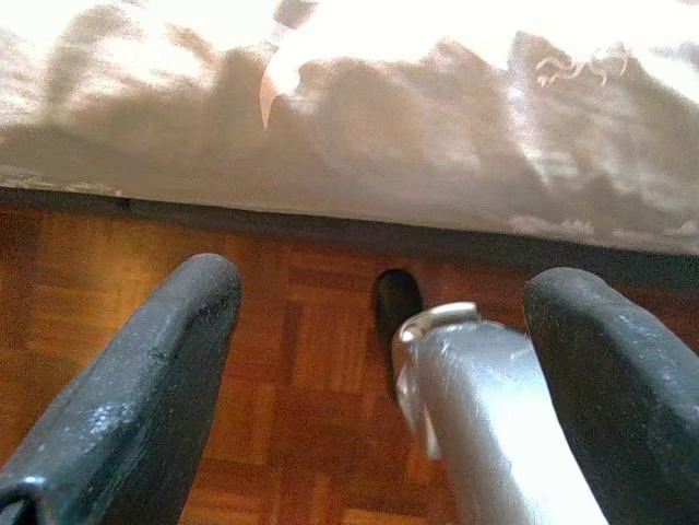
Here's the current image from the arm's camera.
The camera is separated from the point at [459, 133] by 9.4 inches.
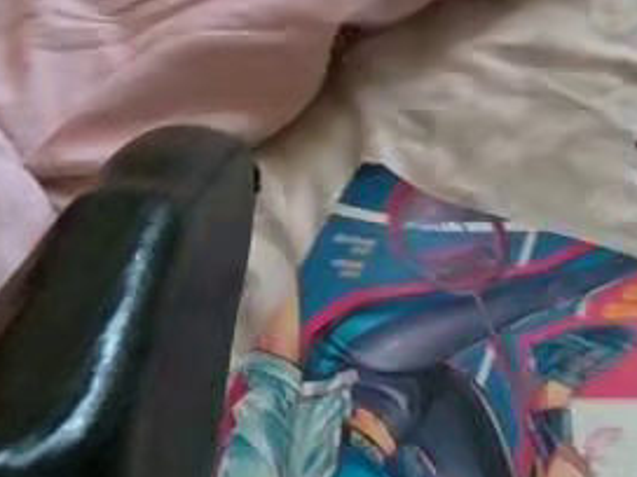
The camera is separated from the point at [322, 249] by 13.5 inches.
